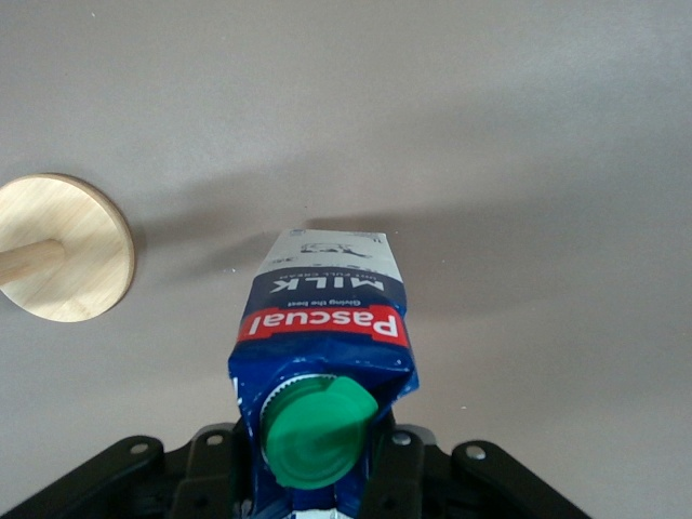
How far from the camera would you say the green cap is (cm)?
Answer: Roughly 11.8 centimeters from the viewpoint.
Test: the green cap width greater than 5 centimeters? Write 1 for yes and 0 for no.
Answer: 0
